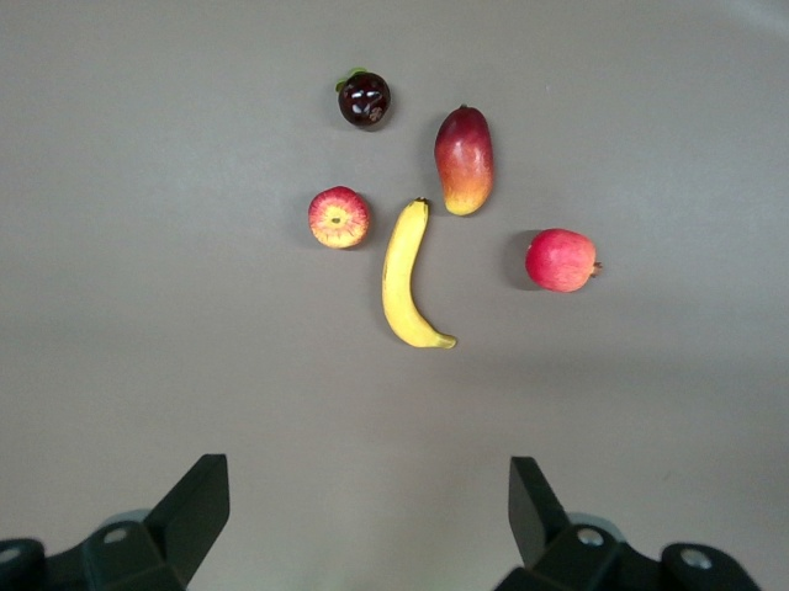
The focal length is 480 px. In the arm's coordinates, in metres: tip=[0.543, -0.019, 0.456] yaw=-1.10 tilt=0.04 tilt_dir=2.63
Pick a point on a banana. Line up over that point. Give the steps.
Banana: at (403, 317)
Where the gripper would land: (402, 312)
Error right in the picture ≈ 0.002 m
Error up in the picture ≈ -0.005 m
Picture right, in the arm's axes = (cos(yaw), sin(yaw)) = (cos(-1.10), sin(-1.10)) = (0.454, -0.891)
Picture up, in the arm's axes = (-sin(yaw), cos(yaw)) = (0.891, 0.454)
Move = error right × picture right + error up × picture up = 0.002 × (0.454, -0.891) + (-0.005) × (0.891, 0.454) = (-0.004, -0.004) m
Target = tip + move = (0.543, -0.019) + (-0.004, -0.004) = (0.539, -0.023) m
Distance to move = √((-0.004)² + (-0.004)²) = 0.006 m
Lined up to begin with (within 0.02 m)? 0.006 < 0.02, so yes
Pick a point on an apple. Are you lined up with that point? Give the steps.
Apple: at (338, 214)
Where the gripper would land: (402, 312)
Error right in the picture ≈ -0.071 m
Error up in the picture ≈ 0.119 m
Picture right, in the arm's axes = (cos(yaw), sin(yaw)) = (cos(-1.10), sin(-1.10)) = (0.454, -0.891)
Picture up, in the arm's axes = (-sin(yaw), cos(yaw)) = (0.891, 0.454)
Move = error right × picture right + error up × picture up = -0.071 × (0.454, -0.891) + 0.119 × (0.891, 0.454) = (0.074, 0.117) m
Target = tip + move = (0.543, -0.019) + (0.074, 0.117) = (0.617, 0.098) m
Distance to move = √(0.074² + 0.117²) = 0.138 m
Lined up (within 0.02 m)? 0.138 ≥ 0.02, so no
